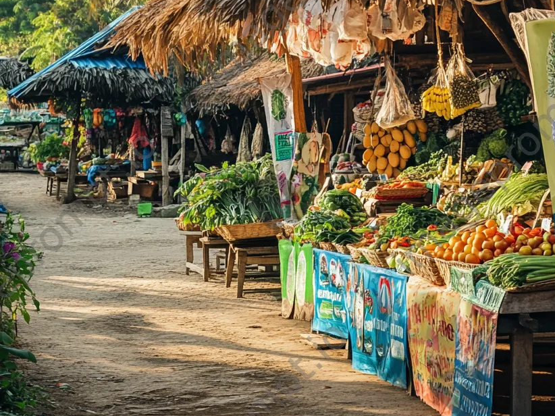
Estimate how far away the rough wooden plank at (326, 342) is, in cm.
710.2
